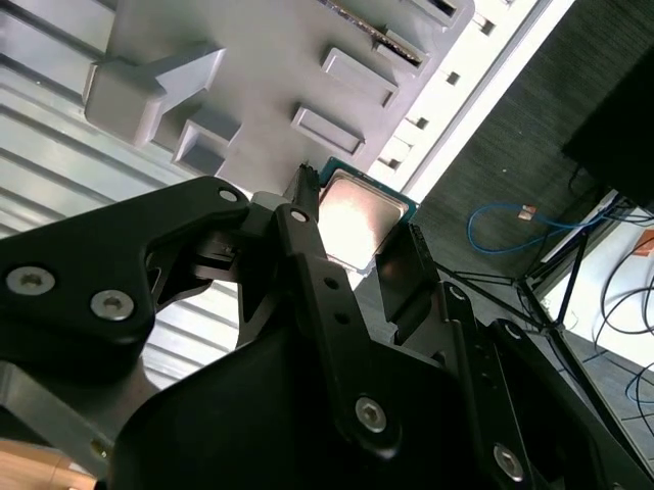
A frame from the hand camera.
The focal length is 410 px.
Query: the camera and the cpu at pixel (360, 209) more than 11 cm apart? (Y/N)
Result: Y
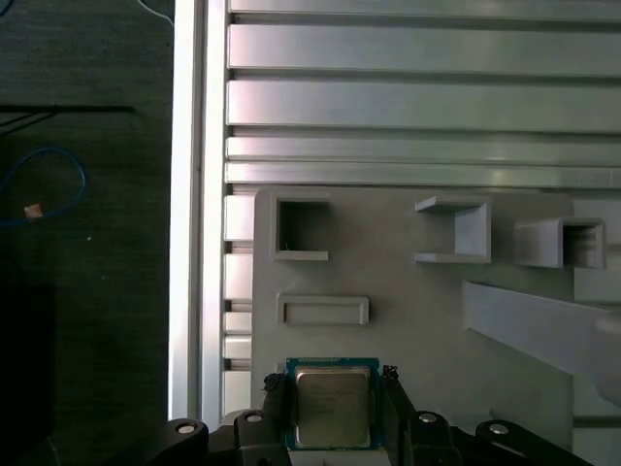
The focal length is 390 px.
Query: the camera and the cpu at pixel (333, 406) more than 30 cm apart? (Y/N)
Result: N
